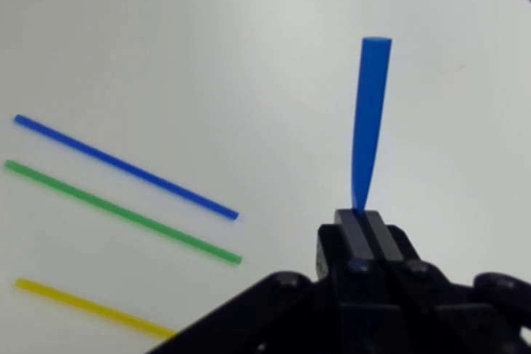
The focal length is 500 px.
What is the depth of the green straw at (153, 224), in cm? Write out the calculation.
Real size ≈ 25.1 cm
Opposite edges: (4, 162), (240, 261)
Size in pixels = √((240 − 4)² + (261 − 162)²) = 256 px
Distance from the camera = focal length × real size ÷ size in pixels = 500 × 25.1 ÷ 256 = 49.0 cm
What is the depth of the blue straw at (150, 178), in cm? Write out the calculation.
Real size ≈ 25.0 cm
Opposite edges: (14, 117), (237, 217)
Size in pixels = √((237 − 14)² + (217 − 117)²) = 244 px
Distance from the camera = focal length × real size ÷ size in pixels = 500 × 25.0 ÷ 244 = 51.2 cm
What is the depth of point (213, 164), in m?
0.541
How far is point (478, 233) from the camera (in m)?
0.582
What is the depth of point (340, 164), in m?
0.580
